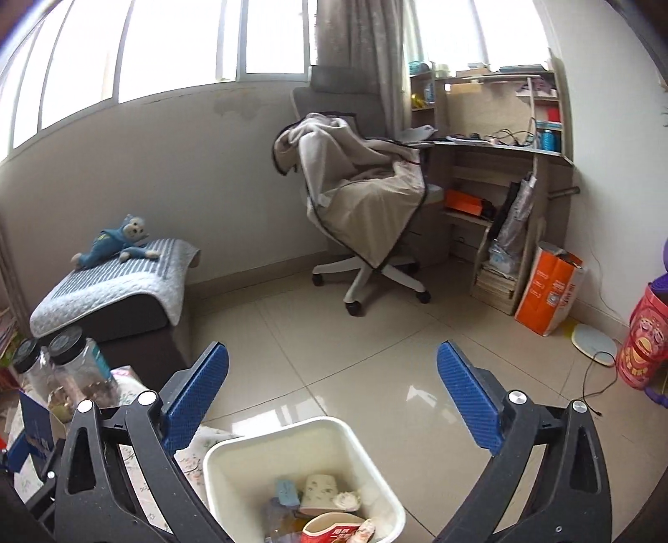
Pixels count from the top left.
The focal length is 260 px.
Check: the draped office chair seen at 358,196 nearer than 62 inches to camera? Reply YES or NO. YES
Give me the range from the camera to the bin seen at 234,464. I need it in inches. Estimated at 11.3 inches.
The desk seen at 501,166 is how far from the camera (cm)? Roughly 105.2 centimeters.
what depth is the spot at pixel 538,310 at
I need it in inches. Approximately 31.2 inches.
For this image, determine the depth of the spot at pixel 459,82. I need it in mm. I'd say 1072 millimeters.
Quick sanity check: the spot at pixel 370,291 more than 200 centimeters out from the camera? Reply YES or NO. NO
